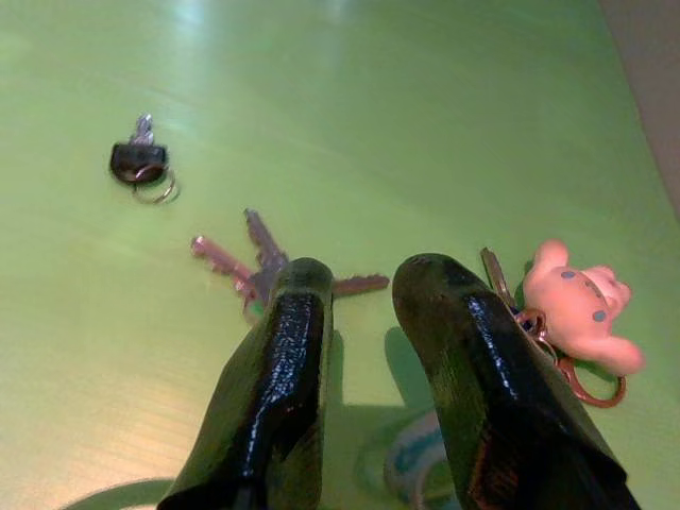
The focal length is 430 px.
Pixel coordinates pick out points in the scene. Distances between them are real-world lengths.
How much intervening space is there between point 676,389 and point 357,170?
0.496ft

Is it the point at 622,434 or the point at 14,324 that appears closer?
the point at 14,324

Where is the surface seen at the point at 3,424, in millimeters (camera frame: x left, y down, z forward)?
(82, 41, 103)

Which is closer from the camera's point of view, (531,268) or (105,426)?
(105,426)

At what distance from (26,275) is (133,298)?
0.03 metres

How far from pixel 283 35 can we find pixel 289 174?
0.10m

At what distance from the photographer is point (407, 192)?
187 millimetres

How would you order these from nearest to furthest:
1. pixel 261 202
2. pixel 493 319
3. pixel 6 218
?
pixel 493 319 < pixel 6 218 < pixel 261 202

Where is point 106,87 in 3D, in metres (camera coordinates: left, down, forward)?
(0.096, -0.068, 0.174)

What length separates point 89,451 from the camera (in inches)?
4.23

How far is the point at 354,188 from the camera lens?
181mm

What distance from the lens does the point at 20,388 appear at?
0.11 m

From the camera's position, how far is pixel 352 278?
0.507ft

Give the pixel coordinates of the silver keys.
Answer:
(270, 266)

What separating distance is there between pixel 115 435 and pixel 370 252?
100mm

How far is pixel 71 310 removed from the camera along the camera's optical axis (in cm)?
12.3

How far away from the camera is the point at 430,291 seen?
8.5cm

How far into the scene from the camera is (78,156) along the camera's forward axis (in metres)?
0.15
